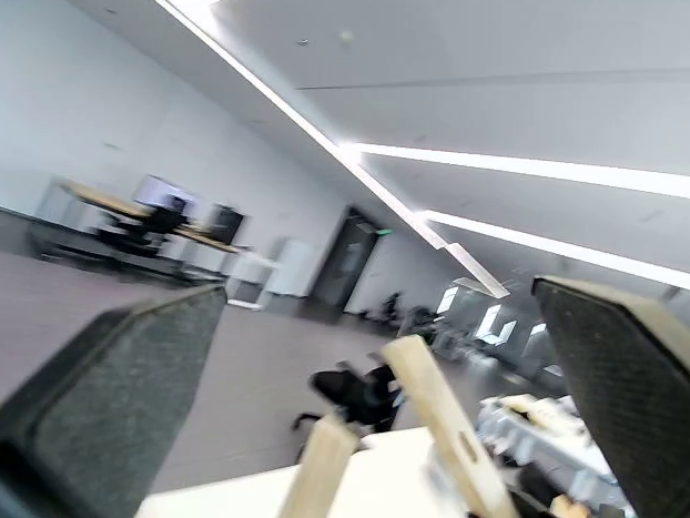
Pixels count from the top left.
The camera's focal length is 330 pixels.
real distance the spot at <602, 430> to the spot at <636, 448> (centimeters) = 0.9
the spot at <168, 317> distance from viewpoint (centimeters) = 6.6
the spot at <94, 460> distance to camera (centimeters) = 4.7
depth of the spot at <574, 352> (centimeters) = 7.4
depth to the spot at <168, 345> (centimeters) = 6.5
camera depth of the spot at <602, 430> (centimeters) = 6.4
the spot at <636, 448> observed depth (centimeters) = 5.5
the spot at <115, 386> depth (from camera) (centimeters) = 5.2
